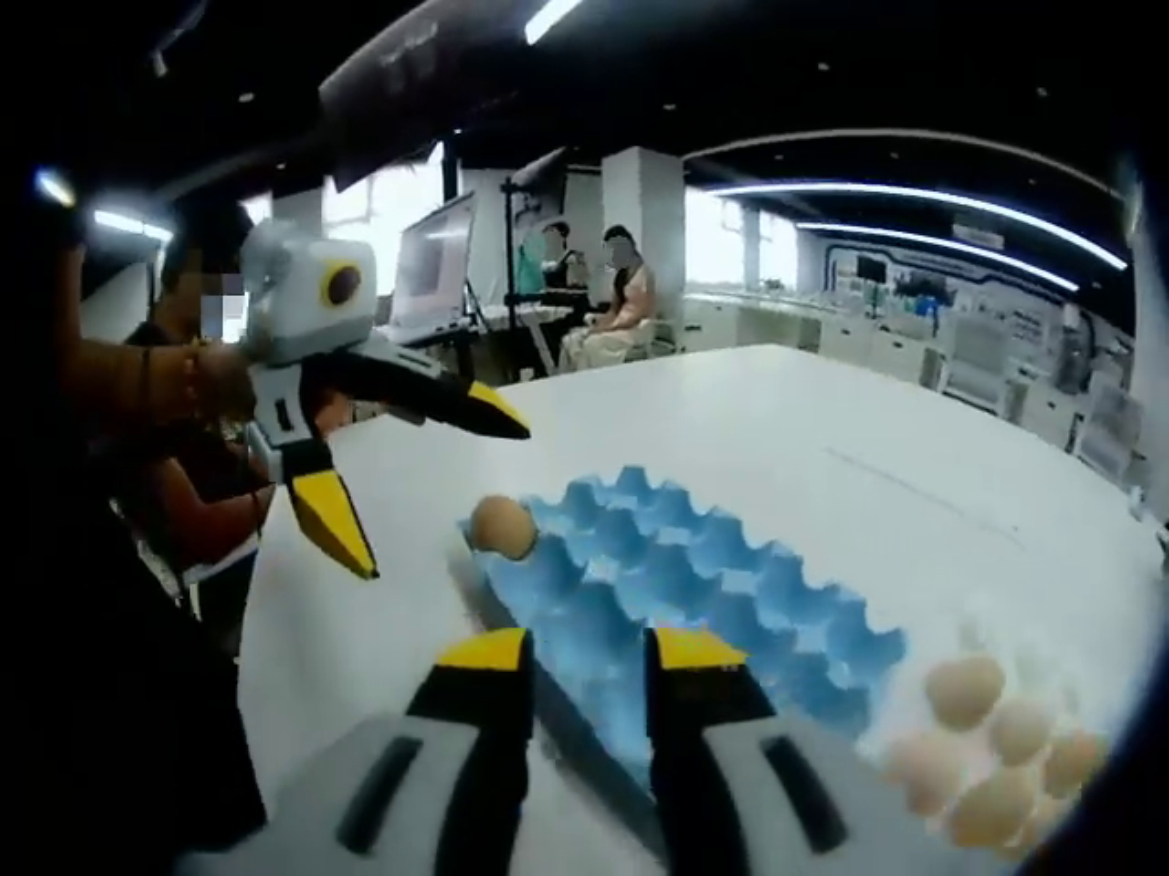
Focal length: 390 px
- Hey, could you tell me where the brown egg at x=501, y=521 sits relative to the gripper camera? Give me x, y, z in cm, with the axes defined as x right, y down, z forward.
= (-5.1, 4.0, 21.4)
